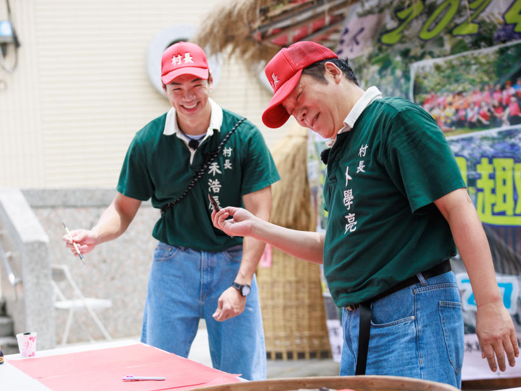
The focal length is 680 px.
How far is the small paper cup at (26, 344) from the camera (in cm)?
305.5
